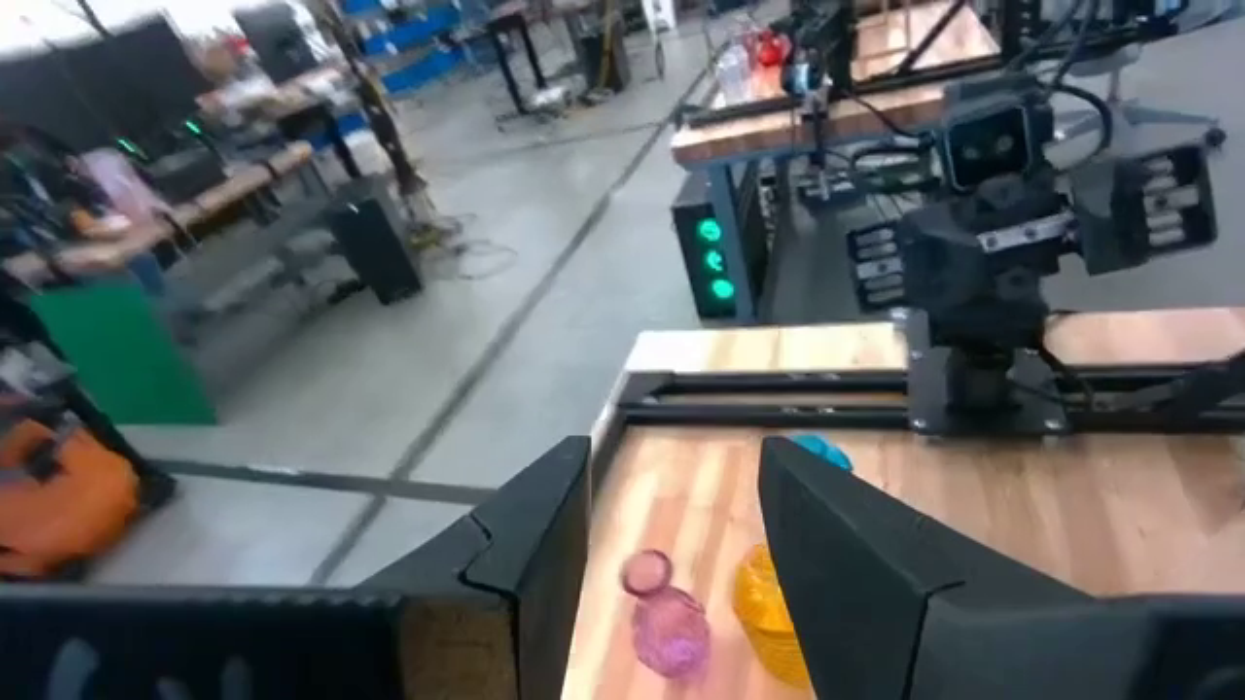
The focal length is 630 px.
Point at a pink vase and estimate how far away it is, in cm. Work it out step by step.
Position in the image: (668, 619)
Opposite edges: (632, 620), (701, 607)
Apparent size = sqrt((701 - 632)**2 + (620 - 607)**2) = 70 px
Real size ~ 5.1 cm
Depth = focal length * real size / apparent size = 630 * 5.1 / 70 = 45.9 cm
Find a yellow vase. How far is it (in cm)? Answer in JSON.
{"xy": [763, 615], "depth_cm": 42.1}
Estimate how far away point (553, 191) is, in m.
4.26
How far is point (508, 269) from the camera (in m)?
3.40
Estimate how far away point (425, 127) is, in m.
5.89
